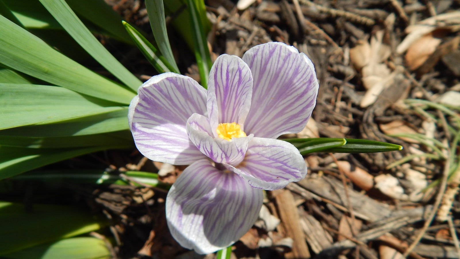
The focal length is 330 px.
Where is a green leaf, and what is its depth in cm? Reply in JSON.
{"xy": [94, 177], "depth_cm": 15.3}
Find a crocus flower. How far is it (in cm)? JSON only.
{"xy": [226, 138], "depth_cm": 11.4}
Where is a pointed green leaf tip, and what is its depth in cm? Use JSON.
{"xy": [341, 145], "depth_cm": 11.2}
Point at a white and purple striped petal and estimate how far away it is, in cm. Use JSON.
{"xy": [210, 207], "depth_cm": 11.1}
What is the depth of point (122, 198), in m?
0.159
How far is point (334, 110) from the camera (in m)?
0.196
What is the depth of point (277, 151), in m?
0.103
